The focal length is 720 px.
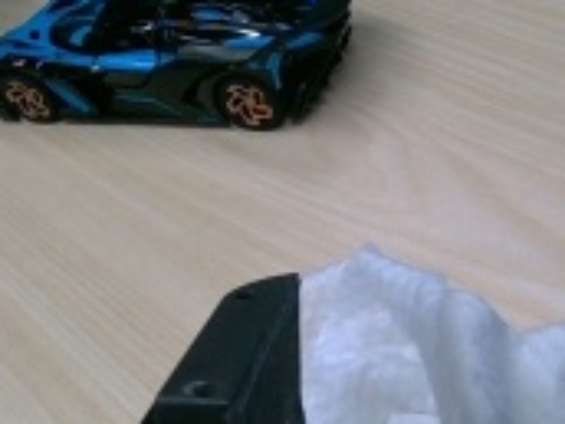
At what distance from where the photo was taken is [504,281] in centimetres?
18.1

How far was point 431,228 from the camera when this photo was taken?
20.0 centimetres

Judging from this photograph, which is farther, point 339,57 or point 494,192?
point 339,57

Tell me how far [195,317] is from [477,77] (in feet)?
0.415

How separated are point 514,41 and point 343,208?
0.097 m

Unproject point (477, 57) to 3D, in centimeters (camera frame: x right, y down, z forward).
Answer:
(7.0, -5.5, 25.2)

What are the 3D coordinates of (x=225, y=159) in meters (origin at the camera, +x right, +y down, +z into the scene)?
(-0.018, -0.017, 0.246)

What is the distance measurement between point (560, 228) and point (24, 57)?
0.643 feet

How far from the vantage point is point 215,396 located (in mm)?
70

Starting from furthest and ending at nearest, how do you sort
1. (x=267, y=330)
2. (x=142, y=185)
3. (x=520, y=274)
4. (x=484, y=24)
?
(x=484, y=24)
(x=142, y=185)
(x=520, y=274)
(x=267, y=330)

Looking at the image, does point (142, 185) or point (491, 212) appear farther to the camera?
point (142, 185)

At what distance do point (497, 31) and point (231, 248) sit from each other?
5.11 inches

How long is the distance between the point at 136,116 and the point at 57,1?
70 mm

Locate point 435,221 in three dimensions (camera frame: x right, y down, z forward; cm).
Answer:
(4.4, 0.3, 20.2)

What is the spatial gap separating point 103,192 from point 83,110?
0.042m

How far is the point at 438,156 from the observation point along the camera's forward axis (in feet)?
0.725

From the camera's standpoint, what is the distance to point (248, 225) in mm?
220

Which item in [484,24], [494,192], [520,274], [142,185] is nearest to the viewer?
[520,274]

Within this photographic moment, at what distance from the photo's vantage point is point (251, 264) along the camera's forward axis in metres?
0.208

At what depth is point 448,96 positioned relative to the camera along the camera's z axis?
0.241 meters

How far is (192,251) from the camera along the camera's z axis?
218 millimetres

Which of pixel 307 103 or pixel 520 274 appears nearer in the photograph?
pixel 520 274

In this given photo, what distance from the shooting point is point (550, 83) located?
0.762 ft
